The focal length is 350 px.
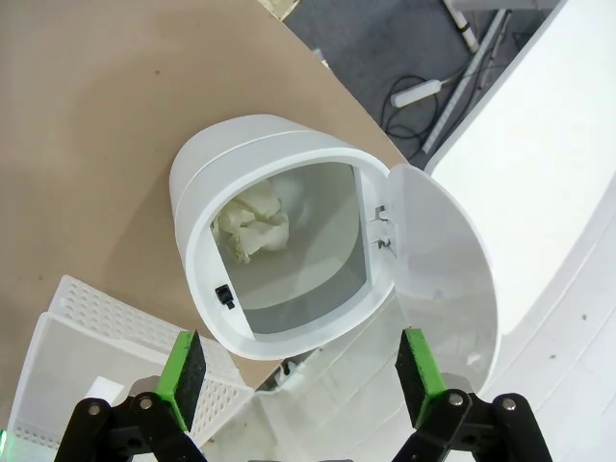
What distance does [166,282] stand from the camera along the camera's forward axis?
0.314 m

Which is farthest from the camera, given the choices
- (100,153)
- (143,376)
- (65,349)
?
(143,376)

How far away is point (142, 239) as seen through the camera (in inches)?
11.22

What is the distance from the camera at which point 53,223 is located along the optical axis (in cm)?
24.2

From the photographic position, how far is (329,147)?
0.170 meters

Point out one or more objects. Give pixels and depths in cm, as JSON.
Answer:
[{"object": "white bin", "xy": [242, 144], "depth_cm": 19.1}, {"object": "white basket", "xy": [97, 309], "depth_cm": 26.2}]

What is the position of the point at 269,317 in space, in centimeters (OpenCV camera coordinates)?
(-2.8, 5.6, 24.9)

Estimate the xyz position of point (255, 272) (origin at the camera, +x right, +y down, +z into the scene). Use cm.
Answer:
(-5.2, 3.3, 34.6)

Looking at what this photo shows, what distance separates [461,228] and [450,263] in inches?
0.97

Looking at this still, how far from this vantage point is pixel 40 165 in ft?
0.712

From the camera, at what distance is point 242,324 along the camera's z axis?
0.203 meters

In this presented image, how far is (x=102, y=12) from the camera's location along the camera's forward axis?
187 millimetres

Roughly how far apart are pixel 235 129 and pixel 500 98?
0.369m

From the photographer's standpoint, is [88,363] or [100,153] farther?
[88,363]

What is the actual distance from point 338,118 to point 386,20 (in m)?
1.165

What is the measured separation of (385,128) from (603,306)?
1110mm

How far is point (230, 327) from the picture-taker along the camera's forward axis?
199mm

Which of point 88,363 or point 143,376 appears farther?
point 143,376
